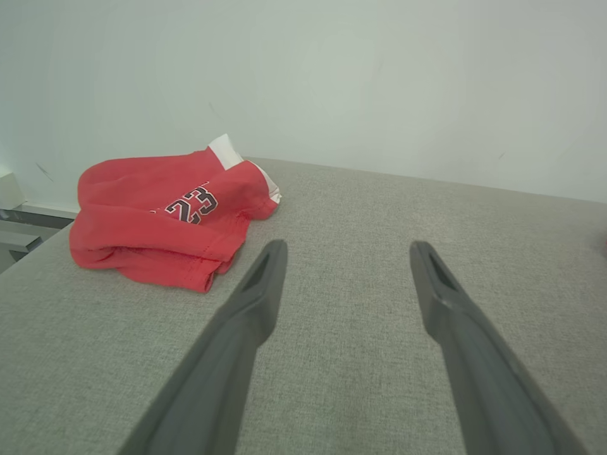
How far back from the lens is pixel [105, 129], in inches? about 27.4 inches
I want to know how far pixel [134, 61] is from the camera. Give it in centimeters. about 61.2 centimeters
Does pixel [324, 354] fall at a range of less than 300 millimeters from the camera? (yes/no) yes
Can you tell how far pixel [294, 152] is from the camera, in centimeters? about 64.0 centimeters
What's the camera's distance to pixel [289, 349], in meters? about 0.195 meters
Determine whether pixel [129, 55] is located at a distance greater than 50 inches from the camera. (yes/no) no
